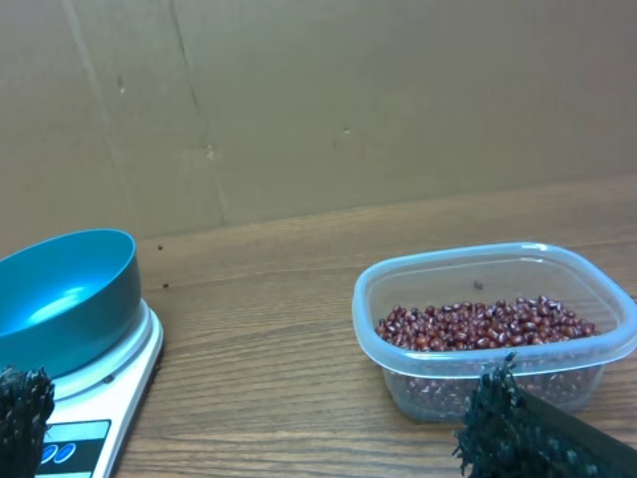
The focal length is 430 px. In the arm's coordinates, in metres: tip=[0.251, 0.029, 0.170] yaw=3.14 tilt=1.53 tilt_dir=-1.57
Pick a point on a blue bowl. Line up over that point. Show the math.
Blue bowl: at (44, 332)
Where the gripper would land: below the picture
Error right in the picture ≈ -0.178 m
Error up in the picture ≈ 0.174 m
Picture right, in the arm's axes = (cos(yaw), sin(yaw)) = (cos(3.14), sin(3.14)) = (-1.000, 0.002)
Picture up, in the arm's axes = (-sin(yaw), cos(yaw)) = (-0.002, -1.000)
Move = error right * picture right + error up * picture up = -0.178 * (-1.000, 0.002) + 0.174 * (-0.002, -1.000) = (0.178, -0.174) m
Goal = tip + move = (0.251, 0.029) + (0.178, -0.174) = (0.429, -0.145) m
Distance to move = sqrt(0.178^2 + (-0.174)^2) = 0.249 m
Lined up before moving (within 0.02 m)? 0.249 >= 0.02, so no
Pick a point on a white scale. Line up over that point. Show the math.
White scale: at (100, 392)
Where the gripper would land: below the picture
Error right in the picture ≈ -0.165 m
Error up in the picture ≈ 0.181 m
Picture right, in the arm's axes = (cos(yaw), sin(yaw)) = (cos(3.14), sin(3.14)) = (-1.000, 0.002)
Picture up, in the arm's axes = (-sin(yaw), cos(yaw)) = (-0.002, -1.000)
Move = error right * picture right + error up * picture up = -0.165 * (-1.000, 0.002) + 0.181 * (-0.002, -1.000) = (0.165, -0.181) m
Goal = tip + move = (0.251, 0.029) + (0.165, -0.181) = (0.416, -0.152) m
Distance to move = sqrt(0.165^2 + (-0.181)^2) = 0.245 m
Lined up before moving (within 0.02 m)? 0.245 >= 0.02, so no
